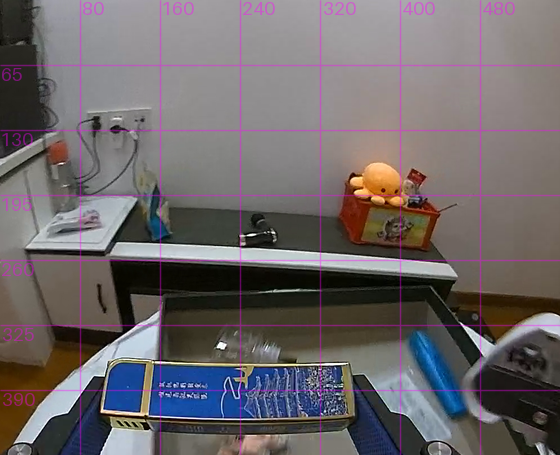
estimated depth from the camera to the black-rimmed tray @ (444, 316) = 32.0 cm
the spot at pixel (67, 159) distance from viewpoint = 106.9 cm
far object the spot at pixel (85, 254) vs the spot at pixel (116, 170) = The spot at pixel (116, 170)
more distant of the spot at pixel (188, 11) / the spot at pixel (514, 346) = The spot at pixel (188, 11)
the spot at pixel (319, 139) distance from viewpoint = 125.1 cm
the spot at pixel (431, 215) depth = 117.9 cm
